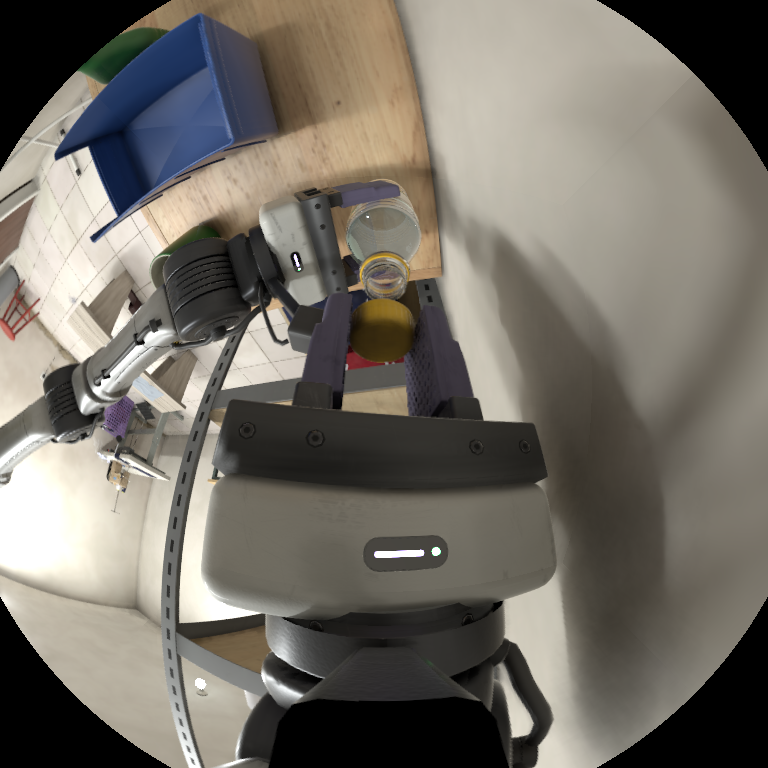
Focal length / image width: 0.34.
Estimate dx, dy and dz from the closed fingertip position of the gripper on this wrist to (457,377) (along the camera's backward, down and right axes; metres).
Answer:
(0.037, 0.025, 0.027)

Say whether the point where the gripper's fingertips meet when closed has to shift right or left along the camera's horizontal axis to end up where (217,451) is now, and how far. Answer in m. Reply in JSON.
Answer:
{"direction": "left", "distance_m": 0.039}

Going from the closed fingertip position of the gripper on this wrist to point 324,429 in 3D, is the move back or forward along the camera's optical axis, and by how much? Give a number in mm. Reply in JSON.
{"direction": "back", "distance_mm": 64}

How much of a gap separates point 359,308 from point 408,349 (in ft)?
0.10

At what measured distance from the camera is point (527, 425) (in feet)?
0.25

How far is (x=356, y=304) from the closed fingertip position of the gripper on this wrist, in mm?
576

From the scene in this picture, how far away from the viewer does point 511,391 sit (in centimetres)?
15.1

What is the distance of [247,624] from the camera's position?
33.6 cm

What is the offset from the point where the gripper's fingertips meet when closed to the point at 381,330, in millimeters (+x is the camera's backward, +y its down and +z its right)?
(14, 4, 0)

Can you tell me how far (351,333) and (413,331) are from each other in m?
0.03

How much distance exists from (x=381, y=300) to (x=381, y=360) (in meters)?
0.03

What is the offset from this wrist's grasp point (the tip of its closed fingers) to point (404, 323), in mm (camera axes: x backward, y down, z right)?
(16, 1, 10)

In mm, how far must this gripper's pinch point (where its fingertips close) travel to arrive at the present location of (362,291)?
558

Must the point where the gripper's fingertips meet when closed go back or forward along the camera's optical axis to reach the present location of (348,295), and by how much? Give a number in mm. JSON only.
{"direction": "back", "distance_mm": 19}

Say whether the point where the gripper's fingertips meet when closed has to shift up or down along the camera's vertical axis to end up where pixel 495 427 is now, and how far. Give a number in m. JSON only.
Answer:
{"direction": "down", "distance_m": 0.040}

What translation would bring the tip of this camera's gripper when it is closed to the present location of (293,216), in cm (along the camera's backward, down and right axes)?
(-3.0, -9.5, -6.4)

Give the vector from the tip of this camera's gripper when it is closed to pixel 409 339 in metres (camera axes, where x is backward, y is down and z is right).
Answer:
(0.009, 0.007, 0.013)

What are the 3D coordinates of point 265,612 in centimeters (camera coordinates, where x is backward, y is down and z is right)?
(-3.8, 4.9, -2.6)

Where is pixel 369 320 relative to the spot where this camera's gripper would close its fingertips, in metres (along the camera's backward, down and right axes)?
(0.018, 0.000, -0.005)

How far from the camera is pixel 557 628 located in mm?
65
